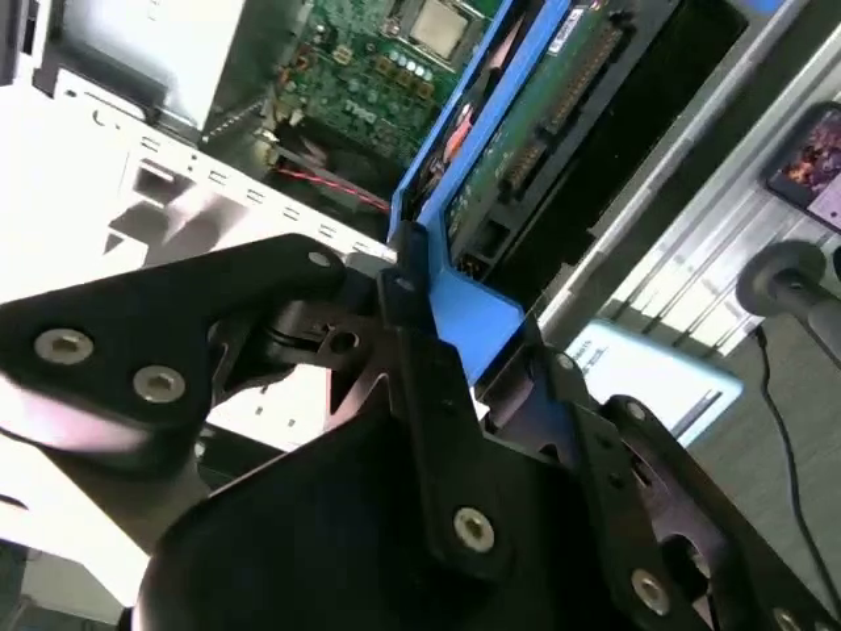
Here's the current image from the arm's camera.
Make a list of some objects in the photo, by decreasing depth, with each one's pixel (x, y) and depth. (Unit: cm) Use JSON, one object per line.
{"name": "smartphone", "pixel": [806, 174], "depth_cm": 46.2}
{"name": "green circuit board", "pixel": [586, 38], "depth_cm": 11.4}

